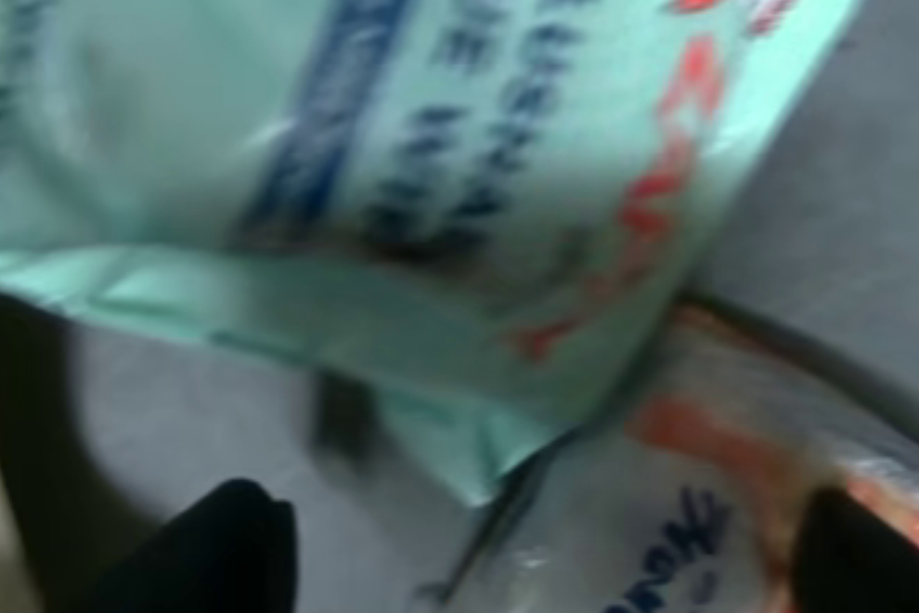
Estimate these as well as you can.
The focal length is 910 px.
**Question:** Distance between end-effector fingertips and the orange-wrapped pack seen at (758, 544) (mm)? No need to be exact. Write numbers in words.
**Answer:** Twenty-five millimetres

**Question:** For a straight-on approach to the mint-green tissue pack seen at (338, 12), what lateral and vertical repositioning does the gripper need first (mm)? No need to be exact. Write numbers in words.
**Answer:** Left: twelve millimetres, up: fifty-eight millimetres

